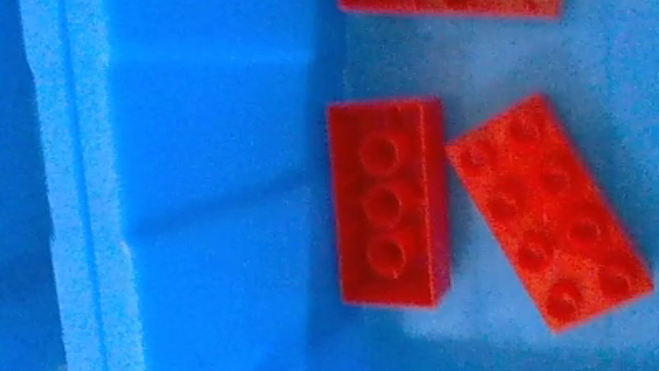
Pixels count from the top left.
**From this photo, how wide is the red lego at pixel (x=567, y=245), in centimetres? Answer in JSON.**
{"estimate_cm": 3.2}

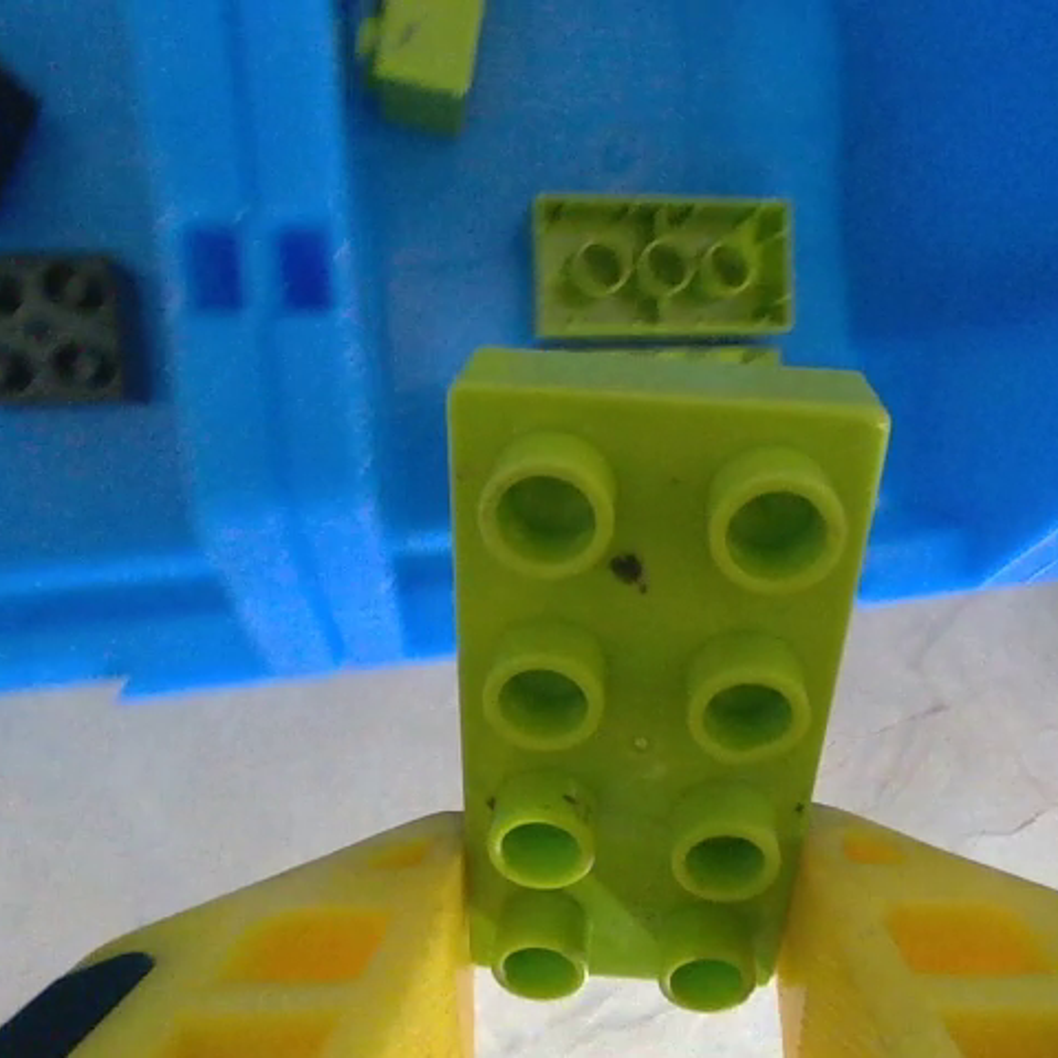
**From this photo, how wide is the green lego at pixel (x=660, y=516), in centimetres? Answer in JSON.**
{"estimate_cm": 3.1}

